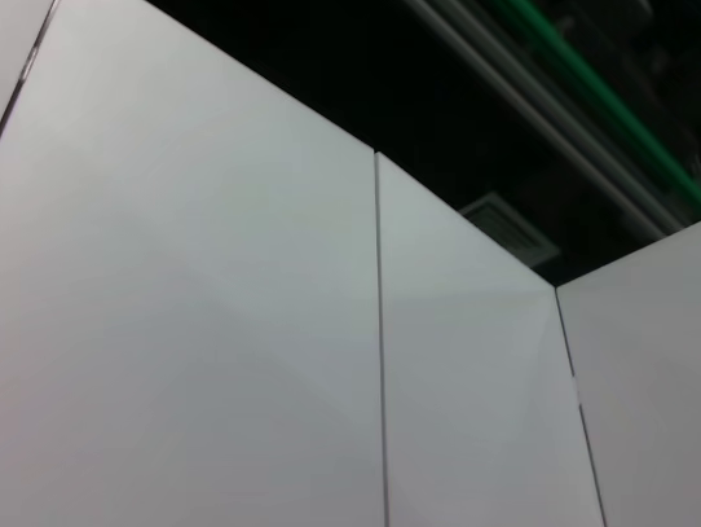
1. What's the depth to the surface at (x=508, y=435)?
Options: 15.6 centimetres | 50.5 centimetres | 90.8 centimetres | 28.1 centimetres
90.8 centimetres
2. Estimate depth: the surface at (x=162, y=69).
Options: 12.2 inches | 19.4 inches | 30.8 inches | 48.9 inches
30.8 inches
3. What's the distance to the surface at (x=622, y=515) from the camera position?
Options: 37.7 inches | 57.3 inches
37.7 inches
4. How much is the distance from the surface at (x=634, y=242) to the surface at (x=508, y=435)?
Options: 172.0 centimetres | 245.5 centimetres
245.5 centimetres
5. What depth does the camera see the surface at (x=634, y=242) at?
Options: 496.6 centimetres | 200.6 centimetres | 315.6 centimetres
315.6 centimetres
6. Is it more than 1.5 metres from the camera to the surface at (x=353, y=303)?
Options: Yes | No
No
